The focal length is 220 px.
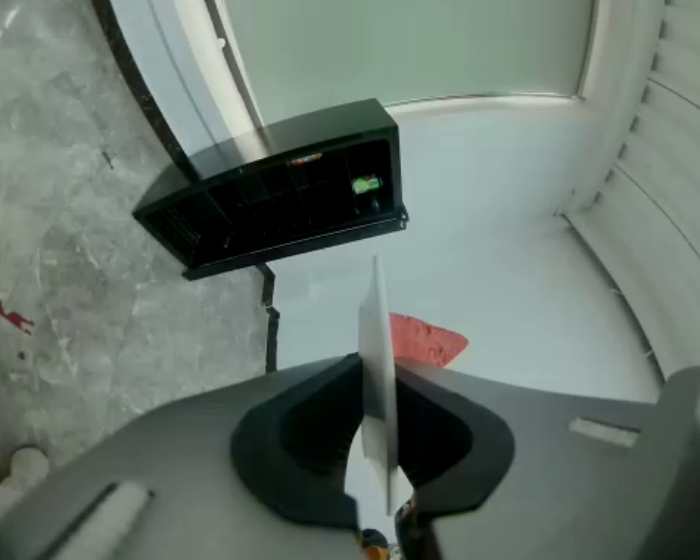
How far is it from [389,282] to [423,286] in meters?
0.245

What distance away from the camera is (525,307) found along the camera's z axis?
1.298m

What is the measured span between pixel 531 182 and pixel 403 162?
0.996 m

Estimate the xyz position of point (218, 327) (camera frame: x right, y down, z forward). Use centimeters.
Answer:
(-72.5, 27.7, 116.0)

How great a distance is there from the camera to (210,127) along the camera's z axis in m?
0.783

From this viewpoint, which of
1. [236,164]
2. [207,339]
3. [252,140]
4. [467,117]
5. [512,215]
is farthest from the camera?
[512,215]

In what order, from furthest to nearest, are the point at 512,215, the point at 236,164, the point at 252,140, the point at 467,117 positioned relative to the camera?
the point at 512,215 > the point at 467,117 > the point at 252,140 > the point at 236,164

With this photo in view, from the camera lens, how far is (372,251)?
63.36 inches

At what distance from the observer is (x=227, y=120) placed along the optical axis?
798mm

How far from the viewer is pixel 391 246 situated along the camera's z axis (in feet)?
5.215

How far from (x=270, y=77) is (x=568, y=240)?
2.425 meters

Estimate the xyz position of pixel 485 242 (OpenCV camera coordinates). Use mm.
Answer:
(1067, -278, 1550)

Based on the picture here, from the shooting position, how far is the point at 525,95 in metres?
0.796

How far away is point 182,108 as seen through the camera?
0.682 meters

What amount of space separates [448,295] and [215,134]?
1651 millimetres

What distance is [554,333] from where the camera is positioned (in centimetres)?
116.7

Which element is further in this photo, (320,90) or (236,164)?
(320,90)

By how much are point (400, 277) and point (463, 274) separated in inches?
18.41

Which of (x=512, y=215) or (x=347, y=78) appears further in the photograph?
(x=512, y=215)

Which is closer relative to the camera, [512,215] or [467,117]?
[467,117]

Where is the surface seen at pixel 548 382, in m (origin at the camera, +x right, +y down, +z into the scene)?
(1.240, 0.705, 1.070)

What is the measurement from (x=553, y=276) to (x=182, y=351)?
235.4 cm

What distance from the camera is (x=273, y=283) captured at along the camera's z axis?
1760 millimetres
